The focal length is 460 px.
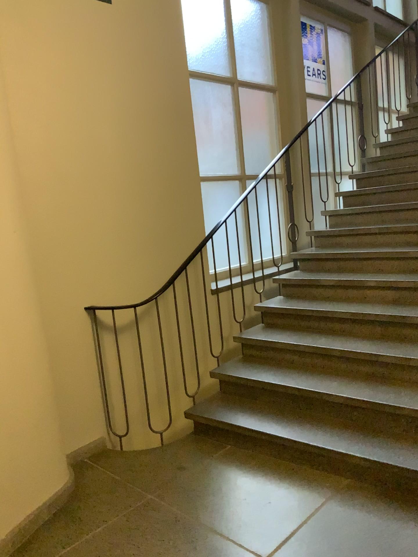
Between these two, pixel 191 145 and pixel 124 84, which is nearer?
pixel 124 84

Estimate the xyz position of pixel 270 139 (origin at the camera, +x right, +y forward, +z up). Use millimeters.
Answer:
(627, 4695, 1349)

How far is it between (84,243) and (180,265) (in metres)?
0.62

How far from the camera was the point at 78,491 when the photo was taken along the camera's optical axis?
2.43 m

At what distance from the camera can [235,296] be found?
150 inches

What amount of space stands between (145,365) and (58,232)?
1087 mm

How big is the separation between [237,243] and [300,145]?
133cm

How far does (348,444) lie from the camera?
93.8 inches

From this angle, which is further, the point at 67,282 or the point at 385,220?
the point at 385,220

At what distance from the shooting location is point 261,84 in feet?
14.7

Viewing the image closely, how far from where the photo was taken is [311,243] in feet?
14.0

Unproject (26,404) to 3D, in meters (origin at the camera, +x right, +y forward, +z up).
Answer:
(-0.87, 2.21, -0.63)

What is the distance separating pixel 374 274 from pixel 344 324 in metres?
0.64

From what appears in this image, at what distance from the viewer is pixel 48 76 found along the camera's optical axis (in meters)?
2.66

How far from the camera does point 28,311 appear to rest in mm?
2268

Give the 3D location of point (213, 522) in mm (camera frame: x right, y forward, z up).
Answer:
(24, 2090, -1127)

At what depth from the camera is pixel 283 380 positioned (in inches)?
115

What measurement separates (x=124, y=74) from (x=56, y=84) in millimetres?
522

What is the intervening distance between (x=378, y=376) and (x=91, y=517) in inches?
68.5

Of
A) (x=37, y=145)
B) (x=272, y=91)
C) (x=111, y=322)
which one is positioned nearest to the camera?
(x=37, y=145)

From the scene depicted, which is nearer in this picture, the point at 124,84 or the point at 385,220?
the point at 124,84

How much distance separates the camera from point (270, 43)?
4520 millimetres

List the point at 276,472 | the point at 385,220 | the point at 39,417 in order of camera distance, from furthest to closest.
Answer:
the point at 385,220 → the point at 276,472 → the point at 39,417
